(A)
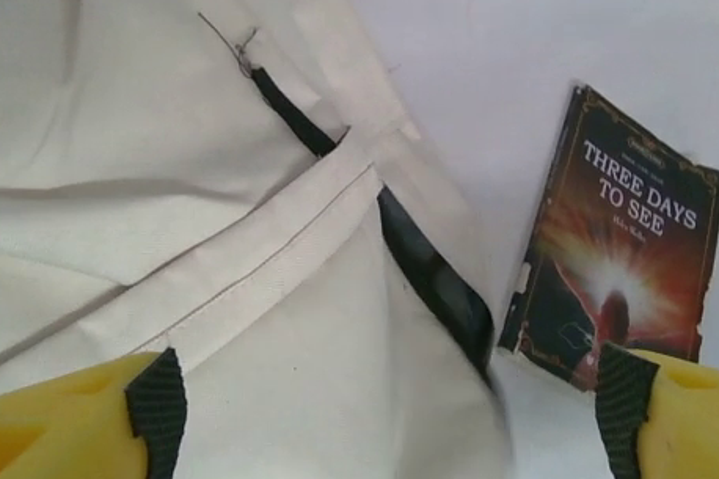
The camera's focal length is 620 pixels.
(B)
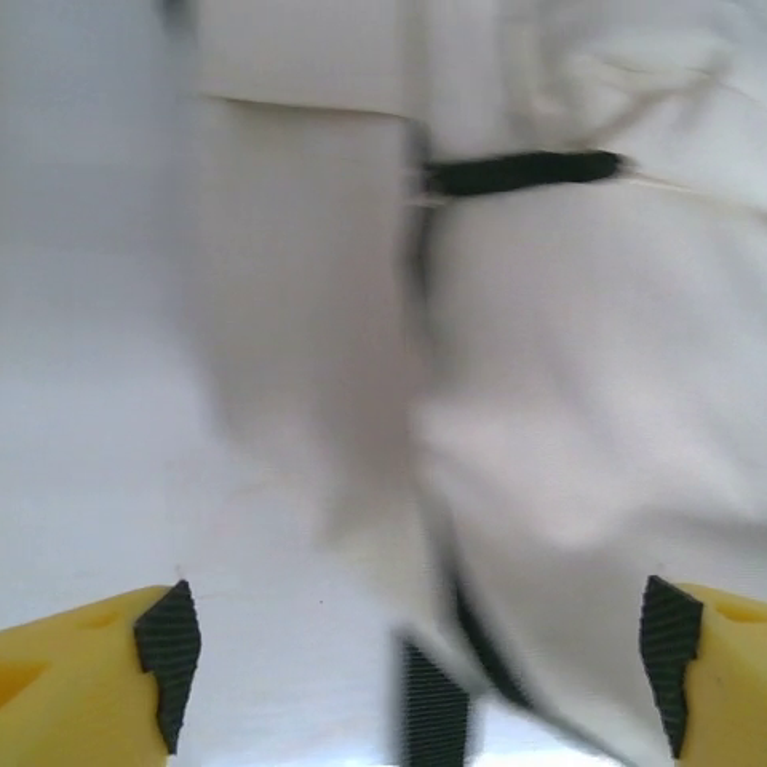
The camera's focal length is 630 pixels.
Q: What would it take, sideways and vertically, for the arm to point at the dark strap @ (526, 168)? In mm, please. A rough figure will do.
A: Slide 30 mm right and 47 mm up.
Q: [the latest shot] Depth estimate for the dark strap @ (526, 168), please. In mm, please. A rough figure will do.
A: That's 175 mm.
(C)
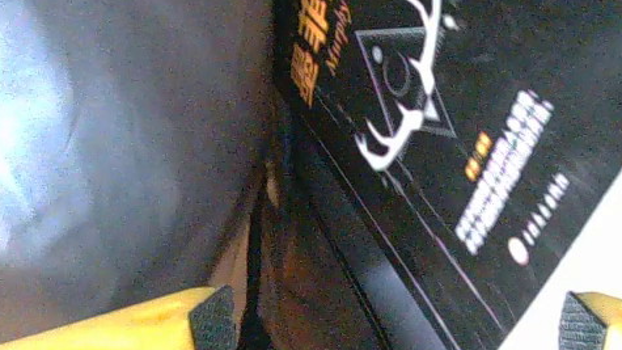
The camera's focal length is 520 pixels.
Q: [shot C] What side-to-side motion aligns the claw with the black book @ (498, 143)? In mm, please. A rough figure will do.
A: Roughly 31 mm right for the black book @ (498, 143).
